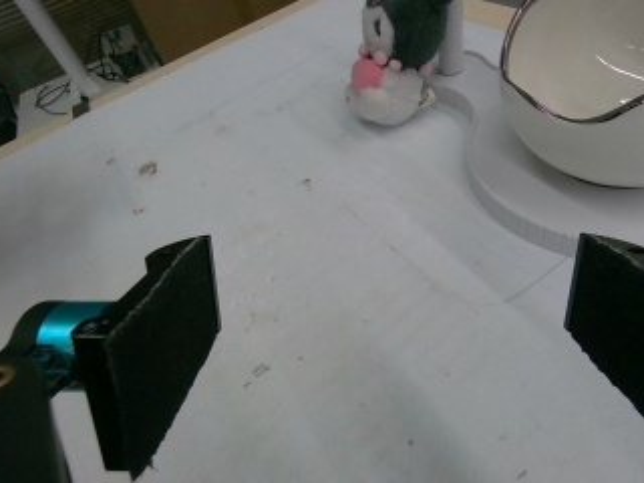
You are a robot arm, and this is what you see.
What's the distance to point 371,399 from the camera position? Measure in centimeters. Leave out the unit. 20.1
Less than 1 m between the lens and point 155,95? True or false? true
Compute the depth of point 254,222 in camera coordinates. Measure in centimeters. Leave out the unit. 30.5
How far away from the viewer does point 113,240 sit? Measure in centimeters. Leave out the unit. 33.4
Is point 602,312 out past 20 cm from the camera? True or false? false
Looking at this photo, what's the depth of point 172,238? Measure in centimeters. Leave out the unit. 31.7
